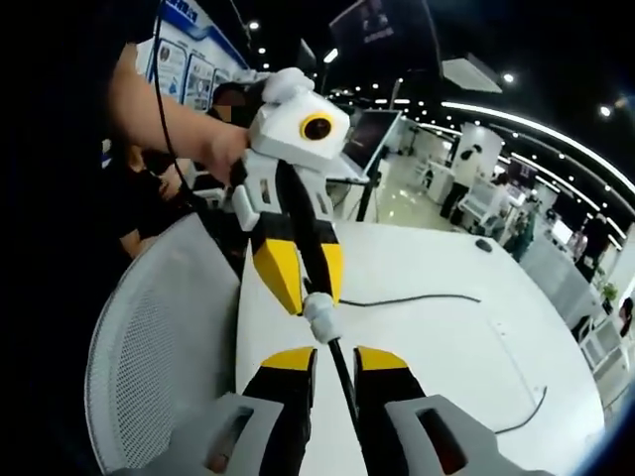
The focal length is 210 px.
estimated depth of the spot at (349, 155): 735 mm
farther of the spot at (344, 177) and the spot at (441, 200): the spot at (441, 200)
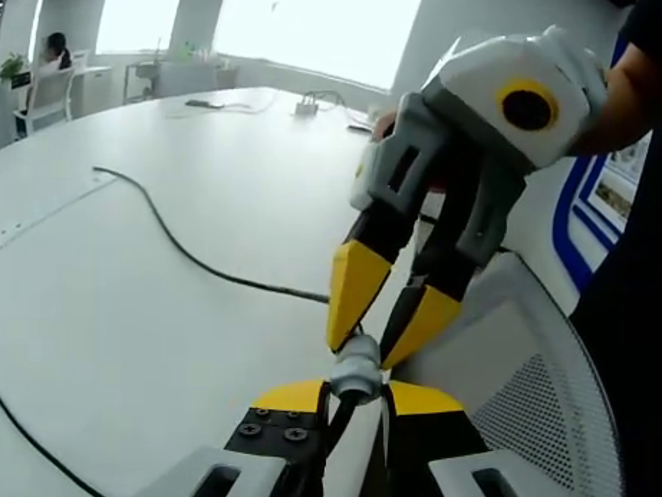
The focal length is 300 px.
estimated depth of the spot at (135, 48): 2664 mm
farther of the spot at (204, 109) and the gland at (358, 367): the spot at (204, 109)
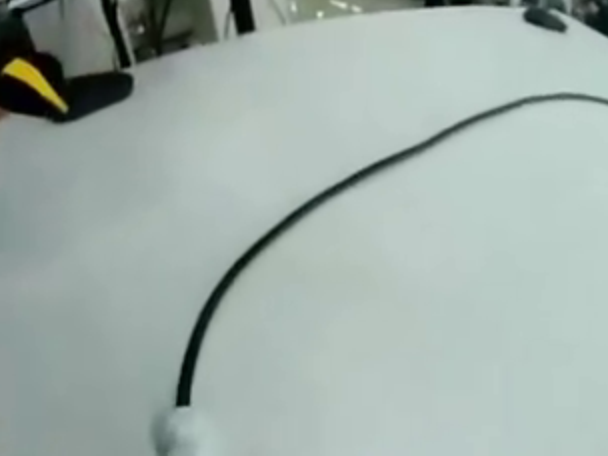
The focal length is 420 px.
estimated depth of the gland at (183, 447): 156 mm
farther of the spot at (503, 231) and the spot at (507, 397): the spot at (503, 231)
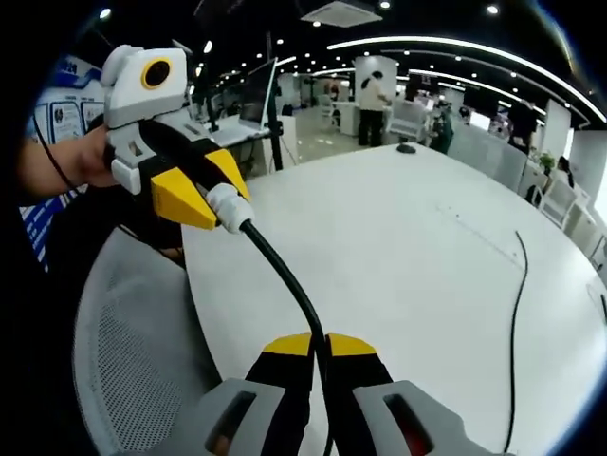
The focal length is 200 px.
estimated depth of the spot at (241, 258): 349 mm
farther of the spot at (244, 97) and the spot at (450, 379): the spot at (244, 97)
